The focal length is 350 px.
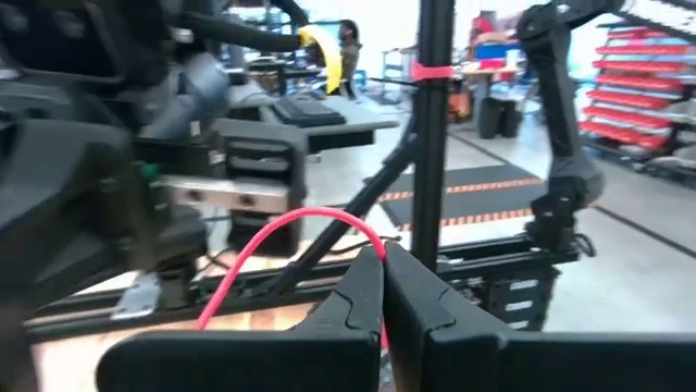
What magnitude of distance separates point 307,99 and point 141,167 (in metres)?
1.003

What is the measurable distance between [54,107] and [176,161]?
1.77 inches

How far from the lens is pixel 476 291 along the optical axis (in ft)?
1.953

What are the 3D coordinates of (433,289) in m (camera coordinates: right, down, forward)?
(0.017, 0.019, 0.074)

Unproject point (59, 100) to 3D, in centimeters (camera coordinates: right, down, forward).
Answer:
(-10.5, -3.5, 12.5)

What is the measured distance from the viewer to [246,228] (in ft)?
0.502

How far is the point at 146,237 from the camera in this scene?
128 millimetres

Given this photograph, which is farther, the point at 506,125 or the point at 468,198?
the point at 506,125

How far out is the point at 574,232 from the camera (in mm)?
580

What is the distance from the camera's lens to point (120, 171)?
0.370ft

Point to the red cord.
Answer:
(375, 240)

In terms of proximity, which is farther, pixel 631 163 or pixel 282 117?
pixel 631 163

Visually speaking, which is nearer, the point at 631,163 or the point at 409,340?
the point at 409,340

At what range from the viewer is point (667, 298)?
159.8cm

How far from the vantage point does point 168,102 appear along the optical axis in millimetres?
160

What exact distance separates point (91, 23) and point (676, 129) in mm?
3907

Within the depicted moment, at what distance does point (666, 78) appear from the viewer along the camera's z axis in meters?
2.920

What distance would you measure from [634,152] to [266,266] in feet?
11.981
